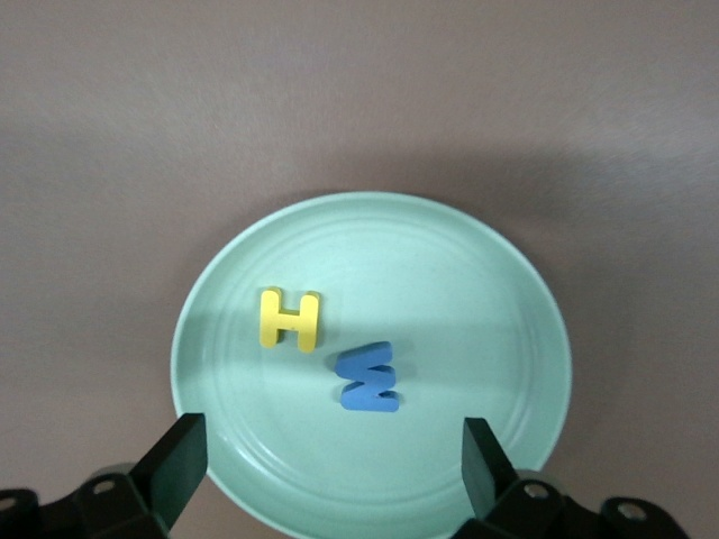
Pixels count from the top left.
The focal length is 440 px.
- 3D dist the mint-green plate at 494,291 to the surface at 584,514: 125 millimeters.
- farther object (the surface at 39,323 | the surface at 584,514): The surface at 39,323.
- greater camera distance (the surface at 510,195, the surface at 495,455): The surface at 510,195.
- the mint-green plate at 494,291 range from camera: 218 millimeters.
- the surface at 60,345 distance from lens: 246 millimeters.
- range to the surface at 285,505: 248 millimeters.
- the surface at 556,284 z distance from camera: 229 millimeters.
